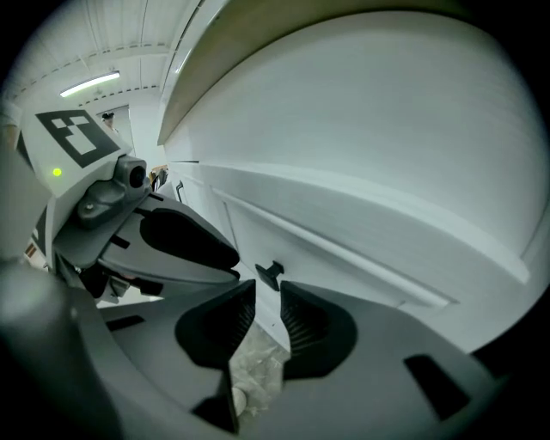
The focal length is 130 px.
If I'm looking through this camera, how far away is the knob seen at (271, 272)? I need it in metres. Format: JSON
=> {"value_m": 0.134}
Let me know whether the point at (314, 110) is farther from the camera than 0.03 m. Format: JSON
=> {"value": true}
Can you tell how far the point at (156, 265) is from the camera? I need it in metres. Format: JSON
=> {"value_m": 0.068}
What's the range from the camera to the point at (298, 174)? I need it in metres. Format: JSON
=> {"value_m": 0.069}
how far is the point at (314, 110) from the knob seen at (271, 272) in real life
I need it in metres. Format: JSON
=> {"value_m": 0.139}
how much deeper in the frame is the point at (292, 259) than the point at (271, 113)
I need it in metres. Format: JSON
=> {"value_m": 0.040}
